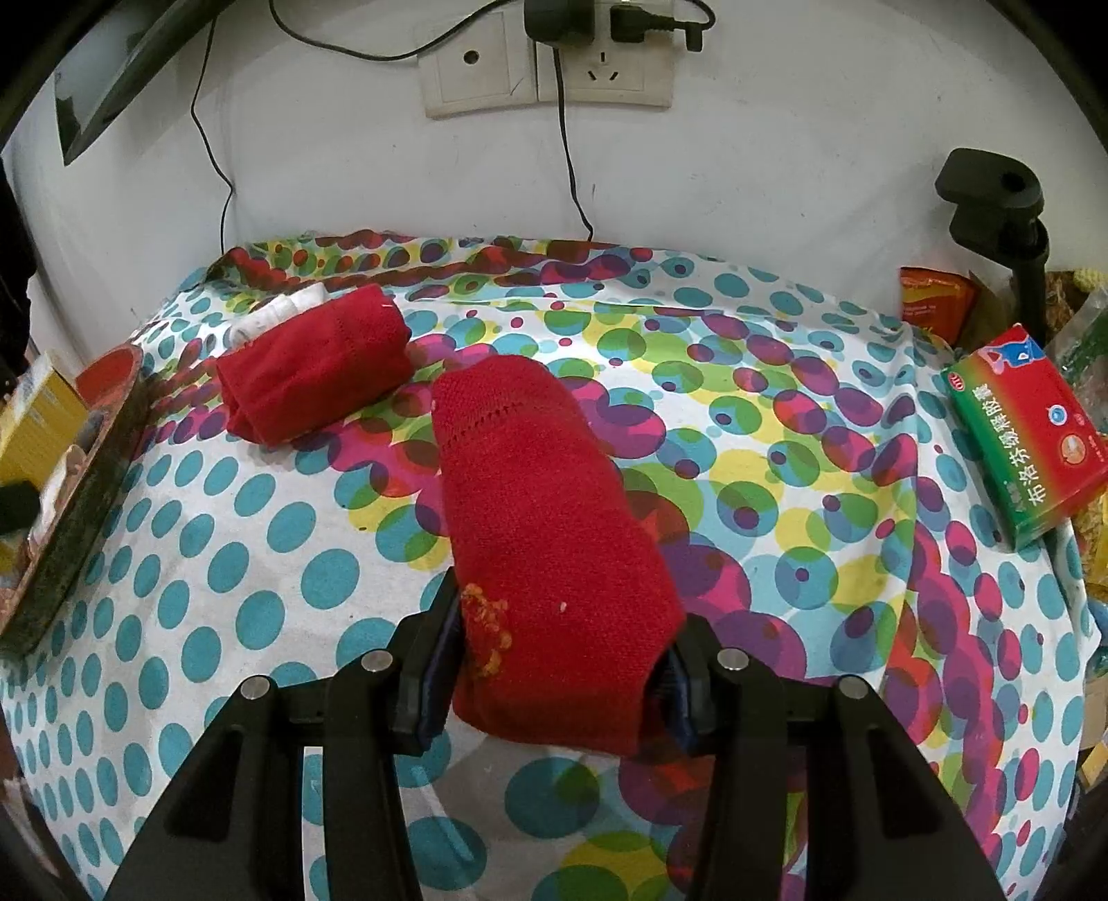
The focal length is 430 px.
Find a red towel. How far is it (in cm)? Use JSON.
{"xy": [571, 608], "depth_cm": 7.9}
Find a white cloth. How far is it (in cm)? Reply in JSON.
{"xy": [282, 308], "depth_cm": 20.6}
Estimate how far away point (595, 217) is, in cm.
26.5
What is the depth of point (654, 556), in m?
0.088
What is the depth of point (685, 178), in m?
0.224
